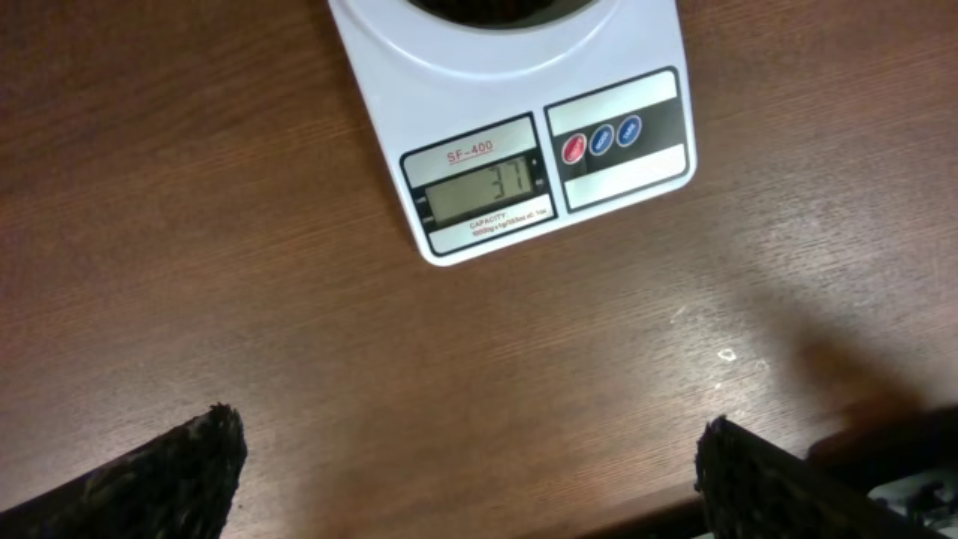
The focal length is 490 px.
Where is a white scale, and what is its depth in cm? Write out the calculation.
Position in the image: (533, 117)
Edges: (378, 136), (681, 37)
Apparent size = sqrt((681 - 378)^2 + (136 - 37)^2) = 319 px
Physical size ≈ 15.2 cm
Depth = focal length * physical size / apparent size = 490 * 15.2 / 319 = 23.3 cm
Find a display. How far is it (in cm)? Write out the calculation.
Position in the image: (494, 184)
Edges: (432, 206), (528, 172)
Apparent size = sqrt((528 - 432)^2 + (206 - 172)^2) = 102 px
Physical size ≈ 5.1 cm
Depth = focal length * physical size / apparent size = 490 * 5.1 / 102 = 24.5 cm
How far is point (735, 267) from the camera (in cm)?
28.8
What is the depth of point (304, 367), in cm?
28.0
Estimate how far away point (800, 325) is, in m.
0.30
